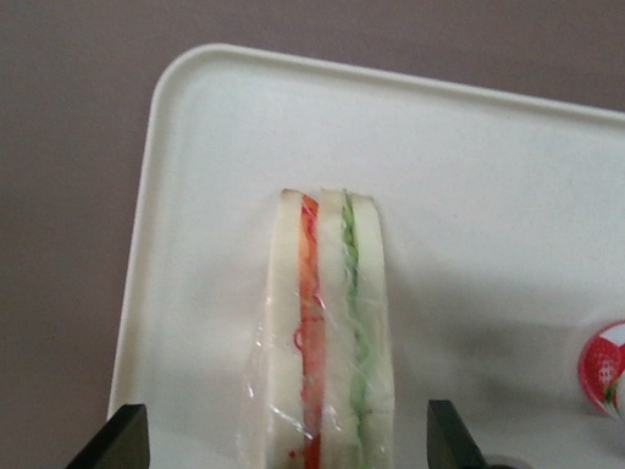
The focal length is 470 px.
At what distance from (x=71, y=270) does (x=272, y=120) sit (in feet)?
0.453

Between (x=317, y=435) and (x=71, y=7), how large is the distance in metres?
0.242

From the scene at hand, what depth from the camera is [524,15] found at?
0.727 feet

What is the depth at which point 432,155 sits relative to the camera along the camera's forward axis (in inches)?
9.05

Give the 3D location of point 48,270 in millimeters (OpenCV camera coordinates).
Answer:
(-146, 20, 262)

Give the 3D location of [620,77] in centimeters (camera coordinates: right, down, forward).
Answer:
(14.5, -7.4, 21.9)

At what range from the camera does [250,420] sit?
0.829 ft

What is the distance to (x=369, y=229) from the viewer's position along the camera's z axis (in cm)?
21.9

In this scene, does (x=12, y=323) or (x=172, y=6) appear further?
(x=12, y=323)

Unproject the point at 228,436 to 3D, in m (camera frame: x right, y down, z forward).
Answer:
(-0.045, 0.109, 0.255)

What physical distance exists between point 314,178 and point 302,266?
0.058 metres

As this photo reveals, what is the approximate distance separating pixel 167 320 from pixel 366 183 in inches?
5.01

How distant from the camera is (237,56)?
0.232m

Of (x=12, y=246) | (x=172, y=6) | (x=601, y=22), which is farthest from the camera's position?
(x=12, y=246)

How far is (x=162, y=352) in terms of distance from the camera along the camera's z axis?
0.255 meters

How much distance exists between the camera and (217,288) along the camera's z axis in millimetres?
248

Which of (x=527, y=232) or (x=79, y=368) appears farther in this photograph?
(x=79, y=368)

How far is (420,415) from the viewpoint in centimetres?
24.1

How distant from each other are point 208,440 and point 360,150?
17.5 cm

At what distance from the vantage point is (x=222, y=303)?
0.249m

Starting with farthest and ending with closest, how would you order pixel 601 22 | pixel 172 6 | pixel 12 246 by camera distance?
pixel 12 246 → pixel 172 6 → pixel 601 22

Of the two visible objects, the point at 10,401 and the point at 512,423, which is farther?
the point at 10,401

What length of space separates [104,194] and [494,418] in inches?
9.21
